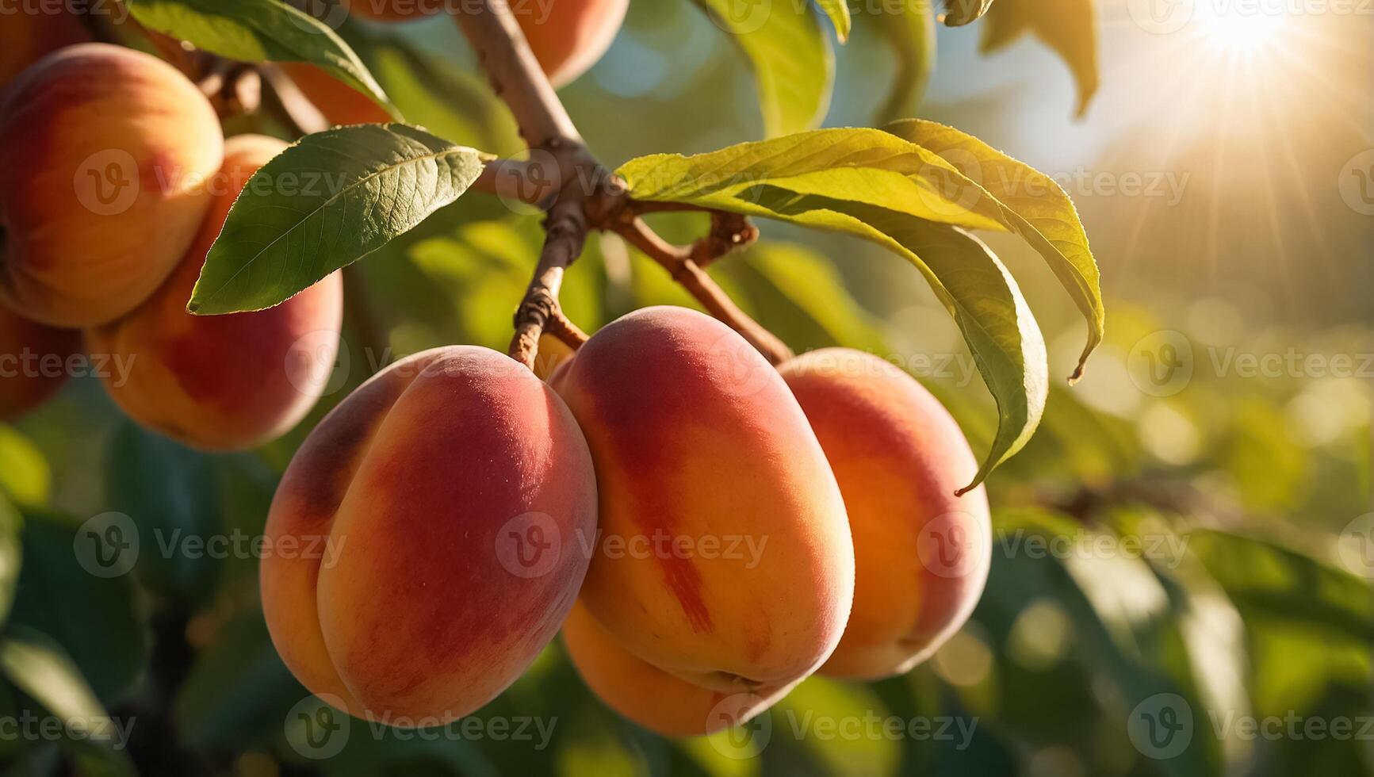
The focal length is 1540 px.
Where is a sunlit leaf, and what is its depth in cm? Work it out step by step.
Position in the image: (820, 175)
Endpoints: (622, 166), (999, 208)
Apparent size = √((999 - 622)² + (208 - 166)²) = 379 px
Real size ≈ 7.5 cm
Depth = focal length · real size / apparent size = 1540 · 7.5 / 379 = 30.5 cm
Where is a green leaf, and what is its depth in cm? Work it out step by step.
Position in the image: (893, 220)
Endpoints: (642, 158), (1046, 365)
Apparent size = √((1046 - 642)² + (365 - 158)²) = 454 px
Real size ≈ 9.0 cm
Depth = focal length · real size / apparent size = 1540 · 9.0 / 454 = 30.5 cm
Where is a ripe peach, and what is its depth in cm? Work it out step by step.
Position in the image: (708, 505)
Endpoints: (642, 310), (771, 683)
Apparent size = √((771 - 642)² + (683 - 310)²) = 395 px
Real size ≈ 7.2 cm
Depth = focal length · real size / apparent size = 1540 · 7.2 / 395 = 28.1 cm
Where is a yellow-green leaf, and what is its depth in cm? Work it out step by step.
Position in the image: (1023, 213)
Endpoints: (922, 120), (1104, 326)
Apparent size = √((1104 - 922)² + (326 - 120)²) = 275 px
Real size ≈ 5.3 cm
Depth = focal length · real size / apparent size = 1540 · 5.3 / 275 = 29.7 cm
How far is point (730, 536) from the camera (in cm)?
27.4
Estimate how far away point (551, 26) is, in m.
0.41
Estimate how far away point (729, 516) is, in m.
0.27
